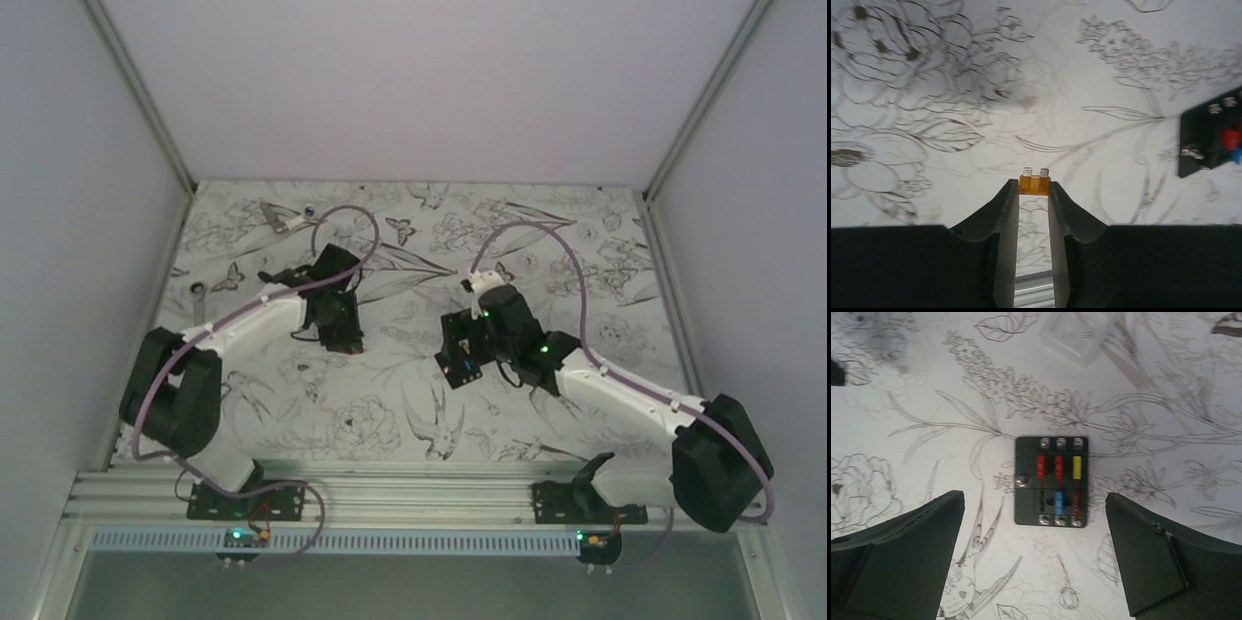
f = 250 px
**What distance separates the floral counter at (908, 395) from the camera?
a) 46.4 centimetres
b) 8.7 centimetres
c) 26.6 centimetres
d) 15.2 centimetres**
c

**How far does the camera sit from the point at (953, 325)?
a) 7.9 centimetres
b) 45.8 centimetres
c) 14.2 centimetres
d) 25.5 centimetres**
d

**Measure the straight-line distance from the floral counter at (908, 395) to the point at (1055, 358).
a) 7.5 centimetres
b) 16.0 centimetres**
b

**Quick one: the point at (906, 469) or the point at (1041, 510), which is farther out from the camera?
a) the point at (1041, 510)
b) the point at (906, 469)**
b

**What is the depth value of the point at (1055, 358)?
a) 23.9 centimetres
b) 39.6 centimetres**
a

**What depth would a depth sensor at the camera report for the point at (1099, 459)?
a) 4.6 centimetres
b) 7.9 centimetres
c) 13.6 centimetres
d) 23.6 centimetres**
d

